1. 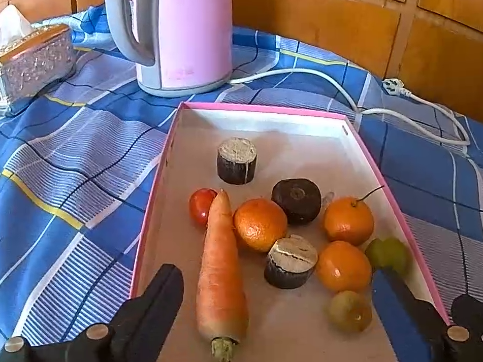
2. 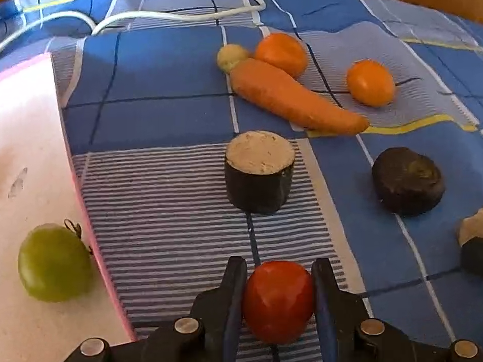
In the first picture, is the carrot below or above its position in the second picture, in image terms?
Below.
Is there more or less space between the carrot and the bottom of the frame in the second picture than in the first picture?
More.
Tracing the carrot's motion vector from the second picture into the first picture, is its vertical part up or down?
Down.
